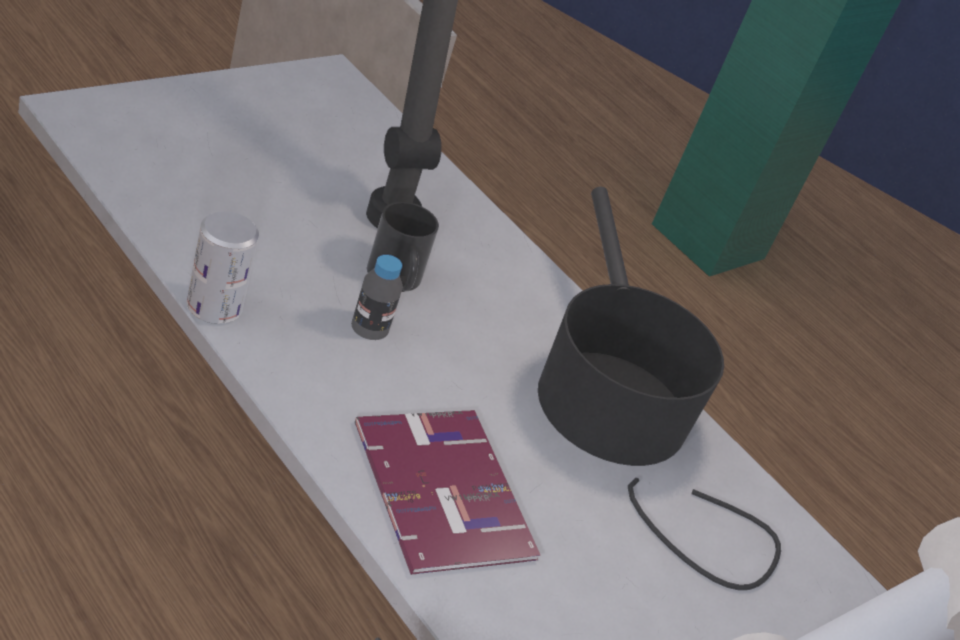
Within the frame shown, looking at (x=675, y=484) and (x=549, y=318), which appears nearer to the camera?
(x=675, y=484)

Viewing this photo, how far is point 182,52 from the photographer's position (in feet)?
10.82

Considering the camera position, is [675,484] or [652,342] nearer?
[675,484]

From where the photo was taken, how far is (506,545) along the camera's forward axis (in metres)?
1.41

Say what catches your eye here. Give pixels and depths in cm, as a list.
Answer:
- pot (633, 356): 170.9 cm
- mug (405, 245): 165.0 cm

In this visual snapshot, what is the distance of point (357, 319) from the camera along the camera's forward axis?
160.5cm

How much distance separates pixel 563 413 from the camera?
5.138 ft

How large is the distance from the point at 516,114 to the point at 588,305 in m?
1.96

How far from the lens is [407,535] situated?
138.3cm

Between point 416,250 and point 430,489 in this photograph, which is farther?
point 416,250

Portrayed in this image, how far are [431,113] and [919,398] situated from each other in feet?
5.87

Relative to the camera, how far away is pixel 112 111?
1.82 metres

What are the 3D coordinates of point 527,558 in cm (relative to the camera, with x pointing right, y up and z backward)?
(5.0, -25.3, -141.4)

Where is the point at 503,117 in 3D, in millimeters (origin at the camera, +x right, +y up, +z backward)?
(62, 532, -3495)

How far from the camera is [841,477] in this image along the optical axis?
9.082 ft

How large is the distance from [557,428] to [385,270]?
27.7cm

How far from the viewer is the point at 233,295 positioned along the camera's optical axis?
1532 millimetres

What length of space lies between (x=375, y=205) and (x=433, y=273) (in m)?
0.12
